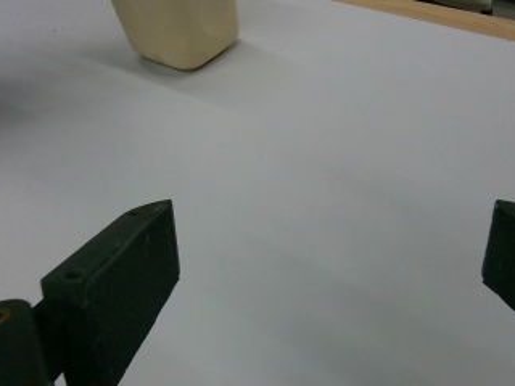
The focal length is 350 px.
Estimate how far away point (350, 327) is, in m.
0.16
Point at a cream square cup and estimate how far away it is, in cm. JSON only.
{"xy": [179, 31], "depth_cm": 27.3}
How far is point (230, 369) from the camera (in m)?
0.15
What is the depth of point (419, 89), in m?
0.28
